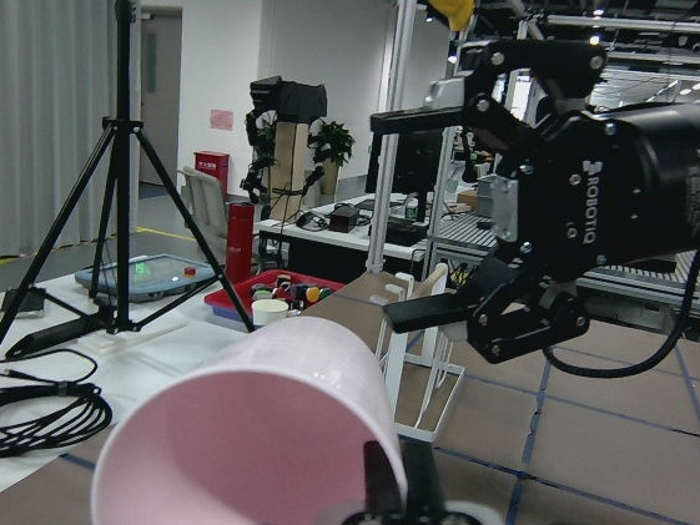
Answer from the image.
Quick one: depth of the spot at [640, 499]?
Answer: Approximately 0.674 metres.
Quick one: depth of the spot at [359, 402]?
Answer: Approximately 0.145 metres.
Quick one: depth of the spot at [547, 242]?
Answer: Approximately 0.274 metres.
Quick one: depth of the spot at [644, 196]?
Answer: Approximately 0.257 metres.
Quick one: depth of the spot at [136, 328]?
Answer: Approximately 1.101 metres.
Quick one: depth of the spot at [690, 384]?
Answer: Approximately 1.009 metres.
